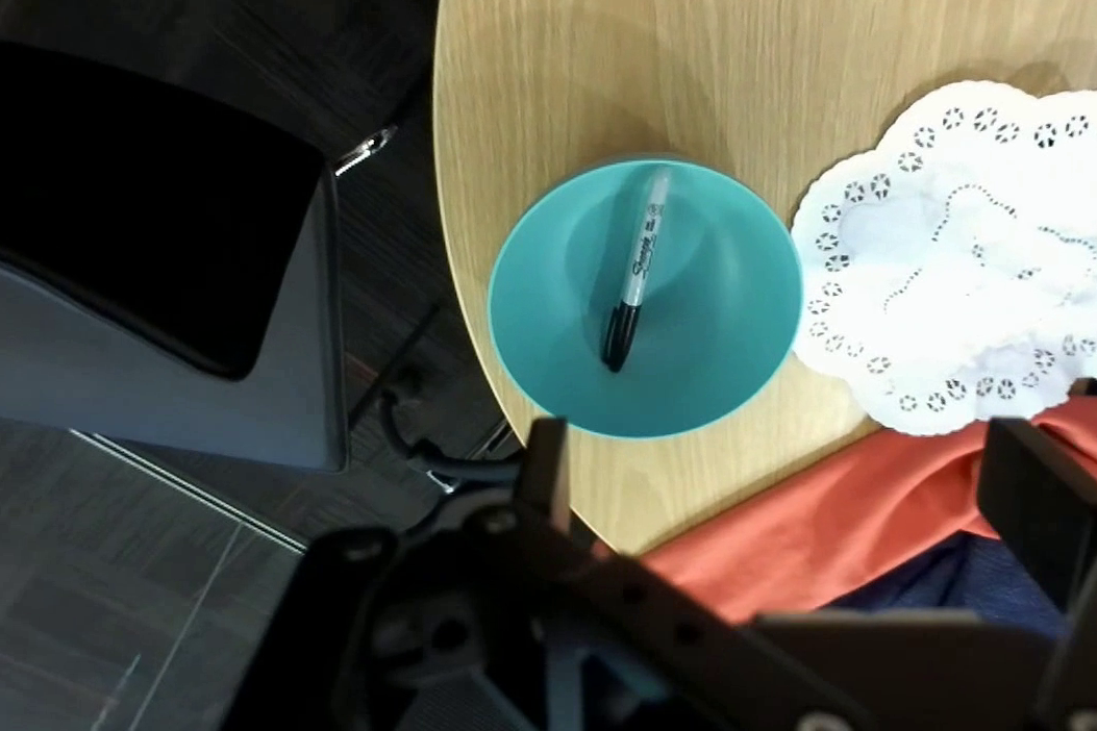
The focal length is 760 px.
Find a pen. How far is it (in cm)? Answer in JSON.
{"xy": [620, 331], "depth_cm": 44.5}
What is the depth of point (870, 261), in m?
0.476
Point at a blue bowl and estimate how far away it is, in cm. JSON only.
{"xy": [718, 321], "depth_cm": 47.1}
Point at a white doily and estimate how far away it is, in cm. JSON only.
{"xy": [995, 232], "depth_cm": 46.9}
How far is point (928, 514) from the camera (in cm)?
54.3
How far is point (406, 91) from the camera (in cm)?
109.8
